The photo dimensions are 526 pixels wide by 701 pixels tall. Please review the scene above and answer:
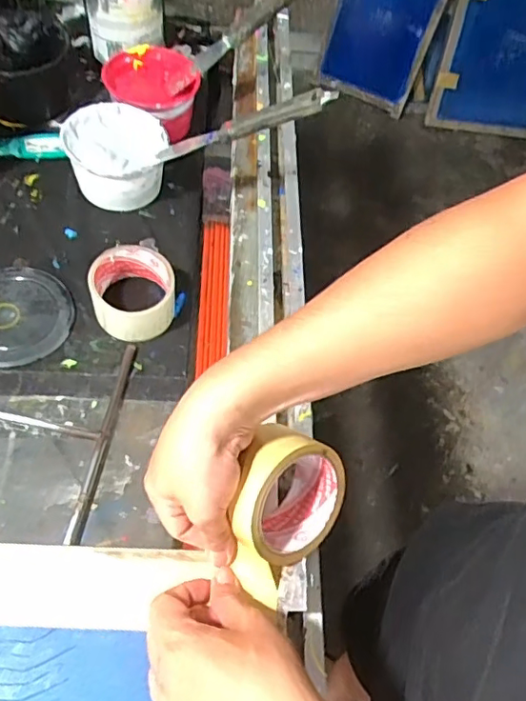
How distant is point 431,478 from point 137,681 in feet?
3.85

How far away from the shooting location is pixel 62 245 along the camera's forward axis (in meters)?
0.63

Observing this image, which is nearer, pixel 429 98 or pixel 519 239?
pixel 519 239

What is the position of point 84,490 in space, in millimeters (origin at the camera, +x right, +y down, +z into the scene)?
(-158, 123, 494)

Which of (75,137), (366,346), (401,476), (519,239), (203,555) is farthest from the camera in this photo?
(401,476)

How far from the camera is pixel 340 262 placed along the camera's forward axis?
1.59 meters

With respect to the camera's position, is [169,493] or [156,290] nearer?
[169,493]

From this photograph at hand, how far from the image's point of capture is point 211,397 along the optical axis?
1.176ft

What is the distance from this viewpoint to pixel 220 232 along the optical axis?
1038mm

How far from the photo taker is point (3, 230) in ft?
2.05

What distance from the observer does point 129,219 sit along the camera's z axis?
0.66 m

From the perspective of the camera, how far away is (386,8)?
5.634 feet

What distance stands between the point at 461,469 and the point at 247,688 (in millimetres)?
1253

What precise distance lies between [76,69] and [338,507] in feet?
2.20

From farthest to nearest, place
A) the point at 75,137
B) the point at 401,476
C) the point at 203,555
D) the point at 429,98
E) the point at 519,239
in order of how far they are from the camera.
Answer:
the point at 429,98 > the point at 401,476 > the point at 75,137 > the point at 203,555 > the point at 519,239

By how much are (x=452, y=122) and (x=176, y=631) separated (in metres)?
2.08

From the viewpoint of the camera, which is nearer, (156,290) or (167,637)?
(167,637)

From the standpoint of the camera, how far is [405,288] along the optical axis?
32.6 centimetres

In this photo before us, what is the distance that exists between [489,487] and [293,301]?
3.526 feet

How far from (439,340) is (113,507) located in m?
0.32

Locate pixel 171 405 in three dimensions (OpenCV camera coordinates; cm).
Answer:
(-9.1, 5.4, 55.2)

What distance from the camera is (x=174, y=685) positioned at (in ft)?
1.10

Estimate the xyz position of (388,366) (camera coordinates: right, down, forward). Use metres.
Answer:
(0.079, 0.010, 0.352)
